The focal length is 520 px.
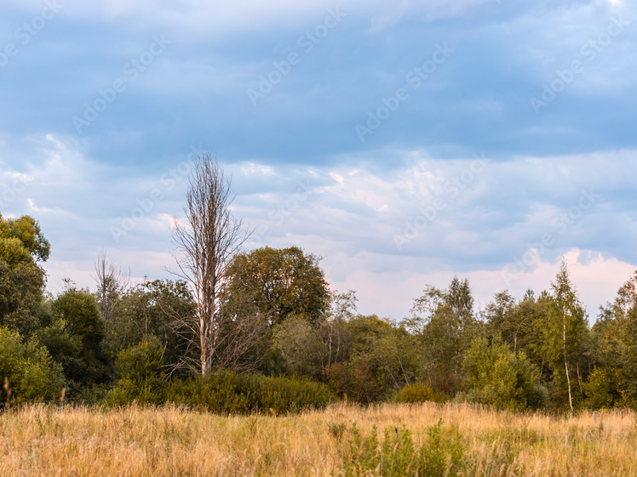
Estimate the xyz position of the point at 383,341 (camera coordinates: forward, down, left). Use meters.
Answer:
(31.57, 6.24, -3.96)

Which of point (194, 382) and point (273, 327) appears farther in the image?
point (273, 327)

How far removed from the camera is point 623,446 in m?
8.62

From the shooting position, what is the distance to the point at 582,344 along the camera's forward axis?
106 ft

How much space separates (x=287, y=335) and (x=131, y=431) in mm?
23129

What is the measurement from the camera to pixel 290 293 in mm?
39230

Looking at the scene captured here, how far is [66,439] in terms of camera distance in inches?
273

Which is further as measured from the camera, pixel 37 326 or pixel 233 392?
pixel 37 326

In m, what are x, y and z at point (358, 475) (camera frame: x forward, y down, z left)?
(4.62, 2.09, -0.35)

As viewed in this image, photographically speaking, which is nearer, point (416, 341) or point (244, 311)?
point (244, 311)

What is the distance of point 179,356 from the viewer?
22852mm

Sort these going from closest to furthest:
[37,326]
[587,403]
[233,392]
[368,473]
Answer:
[368,473], [233,392], [37,326], [587,403]

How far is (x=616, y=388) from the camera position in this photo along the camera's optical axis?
31714mm

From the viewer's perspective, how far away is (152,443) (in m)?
7.27

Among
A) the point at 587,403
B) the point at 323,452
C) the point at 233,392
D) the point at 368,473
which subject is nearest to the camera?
the point at 368,473

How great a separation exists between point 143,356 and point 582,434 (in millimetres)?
14926

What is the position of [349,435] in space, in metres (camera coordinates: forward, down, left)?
(7.23, 2.72, -0.43)

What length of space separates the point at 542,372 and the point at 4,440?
38462 millimetres

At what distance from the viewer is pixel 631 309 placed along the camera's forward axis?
101 ft

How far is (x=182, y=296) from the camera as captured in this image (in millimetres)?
25571

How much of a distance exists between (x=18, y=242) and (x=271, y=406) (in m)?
17.2

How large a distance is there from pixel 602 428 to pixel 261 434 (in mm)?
7948

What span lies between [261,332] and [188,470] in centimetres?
2070
